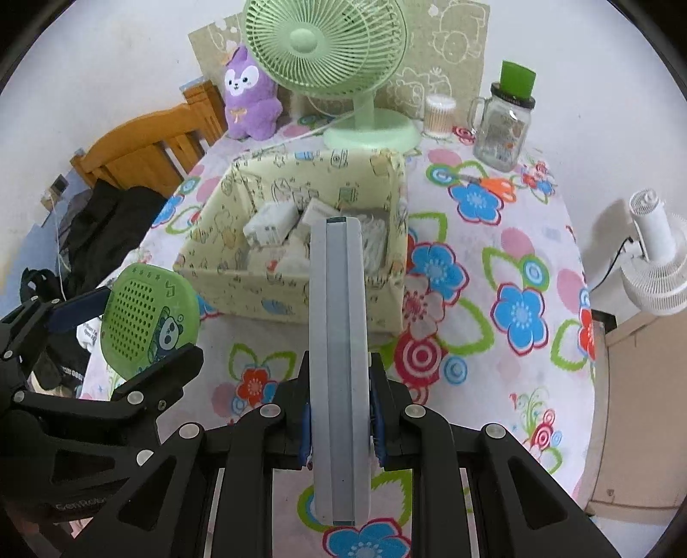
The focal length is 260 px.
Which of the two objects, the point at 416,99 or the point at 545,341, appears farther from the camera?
the point at 416,99

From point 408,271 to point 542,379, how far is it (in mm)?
195

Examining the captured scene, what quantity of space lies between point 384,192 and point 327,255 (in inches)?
7.98

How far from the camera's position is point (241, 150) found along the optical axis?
1.468 ft

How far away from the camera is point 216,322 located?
0.925 ft

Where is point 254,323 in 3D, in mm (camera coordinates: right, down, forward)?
(-95, 32, 276)

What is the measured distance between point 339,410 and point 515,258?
300 mm

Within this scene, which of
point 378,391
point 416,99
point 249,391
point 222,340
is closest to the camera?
point 378,391

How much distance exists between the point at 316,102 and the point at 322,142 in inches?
5.65

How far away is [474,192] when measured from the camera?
328 mm

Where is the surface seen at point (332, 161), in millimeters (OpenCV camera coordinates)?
(-9, -136, 248)

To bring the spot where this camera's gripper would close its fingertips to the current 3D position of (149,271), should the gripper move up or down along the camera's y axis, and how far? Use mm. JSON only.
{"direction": "up", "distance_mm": 50}

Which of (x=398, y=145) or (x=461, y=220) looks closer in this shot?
(x=461, y=220)

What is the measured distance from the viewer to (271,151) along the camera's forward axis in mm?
427

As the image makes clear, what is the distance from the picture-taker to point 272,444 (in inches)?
2.64

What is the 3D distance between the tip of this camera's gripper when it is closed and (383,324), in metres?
0.098

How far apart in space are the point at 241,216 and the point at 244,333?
135 mm

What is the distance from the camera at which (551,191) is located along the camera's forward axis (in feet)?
1.053

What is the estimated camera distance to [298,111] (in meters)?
0.483

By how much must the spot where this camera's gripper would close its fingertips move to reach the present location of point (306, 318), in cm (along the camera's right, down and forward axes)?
(-3.3, -1.5, 10.6)

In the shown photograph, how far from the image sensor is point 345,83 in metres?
0.250

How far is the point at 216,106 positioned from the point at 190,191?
0.813 feet

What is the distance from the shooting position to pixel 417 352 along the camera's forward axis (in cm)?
24.3

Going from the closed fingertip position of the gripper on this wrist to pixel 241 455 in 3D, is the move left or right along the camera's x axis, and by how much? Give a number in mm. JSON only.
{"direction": "left", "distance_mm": 28}

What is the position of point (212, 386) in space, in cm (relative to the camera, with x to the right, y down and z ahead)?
(-14.0, 10.0, 24.9)

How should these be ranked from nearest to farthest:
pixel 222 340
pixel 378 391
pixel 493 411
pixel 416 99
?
pixel 378 391, pixel 493 411, pixel 222 340, pixel 416 99

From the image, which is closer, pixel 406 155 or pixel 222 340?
pixel 222 340
